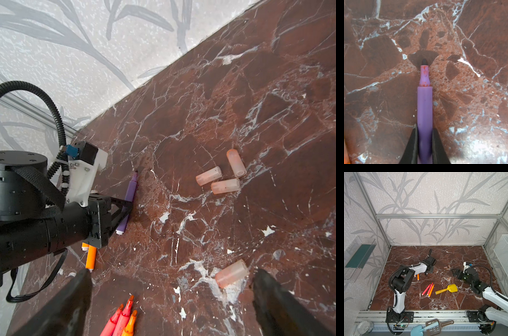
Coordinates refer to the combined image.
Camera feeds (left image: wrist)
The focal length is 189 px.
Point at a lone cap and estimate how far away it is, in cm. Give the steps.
Position in the image: (231, 273)
Endpoints: (216, 282), (246, 266)
Size in pixels = sqrt((246 - 216)**2 + (282 - 266)**2) = 34 px
True size ~ 3.8 cm
Distance = focal length * true size / size in pixels = 189 * 3.8 / 34 = 21.1 cm
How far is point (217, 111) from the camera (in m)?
0.324
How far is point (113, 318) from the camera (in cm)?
29.0
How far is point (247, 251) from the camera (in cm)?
21.6
